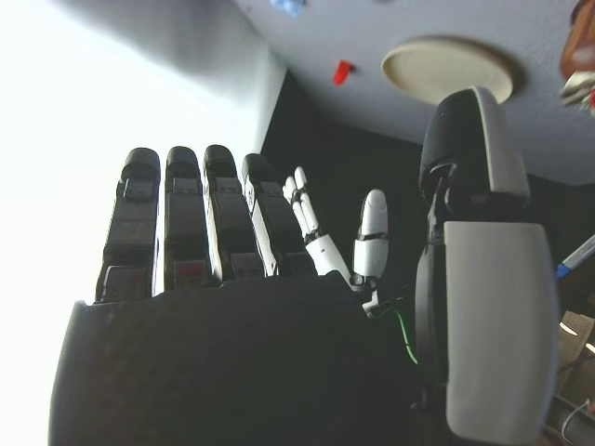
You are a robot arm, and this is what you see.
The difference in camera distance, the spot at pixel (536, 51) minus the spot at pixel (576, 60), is 6.8 centimeters.
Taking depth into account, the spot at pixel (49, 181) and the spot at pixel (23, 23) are 14.8 centimeters apart.
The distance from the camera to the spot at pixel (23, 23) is 24.1 centimeters.
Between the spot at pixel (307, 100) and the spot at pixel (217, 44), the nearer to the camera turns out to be the spot at pixel (217, 44).
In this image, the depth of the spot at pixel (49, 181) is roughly 30.8 centimeters.
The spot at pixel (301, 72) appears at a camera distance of 51.3 centimeters.
